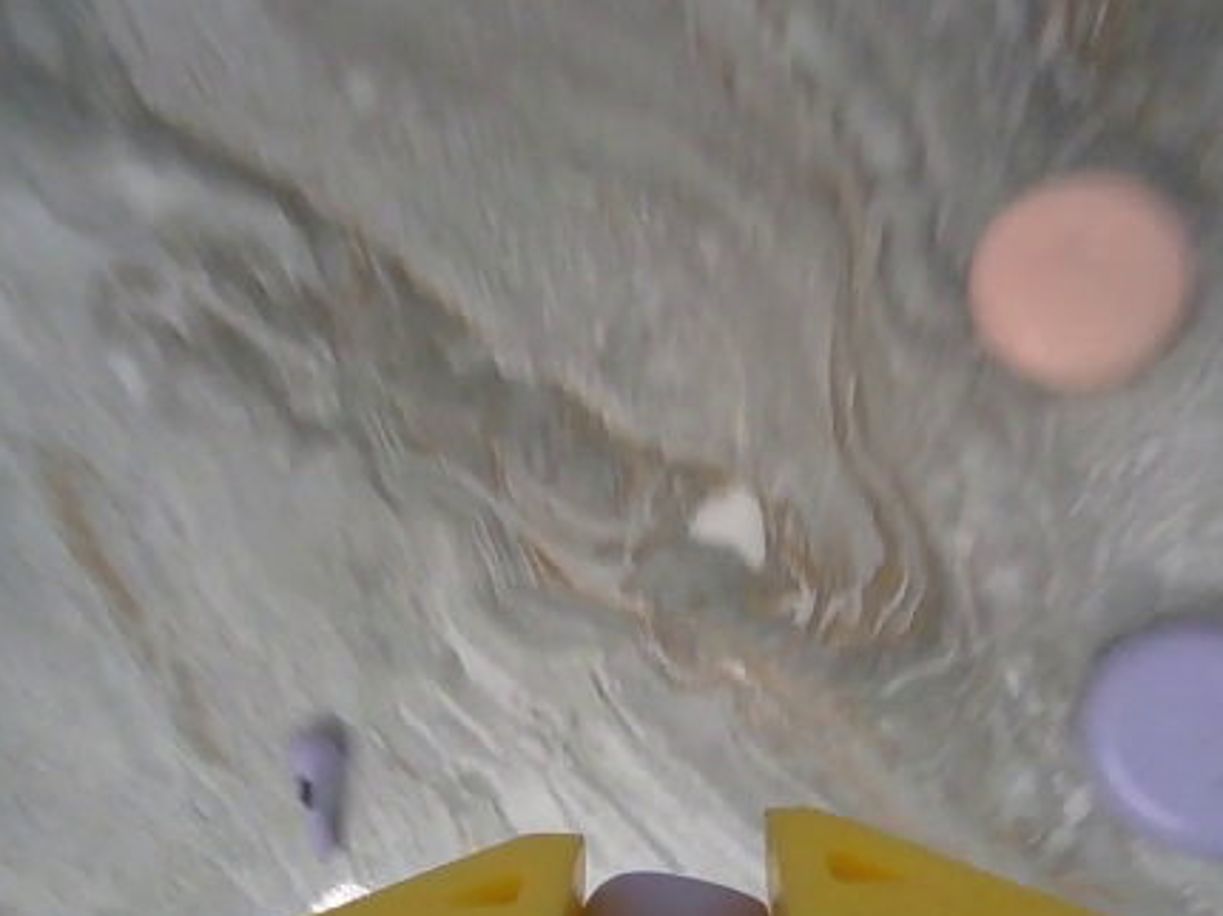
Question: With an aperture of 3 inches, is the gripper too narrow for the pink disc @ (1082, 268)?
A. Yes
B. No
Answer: B

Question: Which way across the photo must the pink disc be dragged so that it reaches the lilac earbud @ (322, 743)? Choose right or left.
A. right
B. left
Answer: B

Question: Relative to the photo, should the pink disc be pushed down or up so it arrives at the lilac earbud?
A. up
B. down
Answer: B

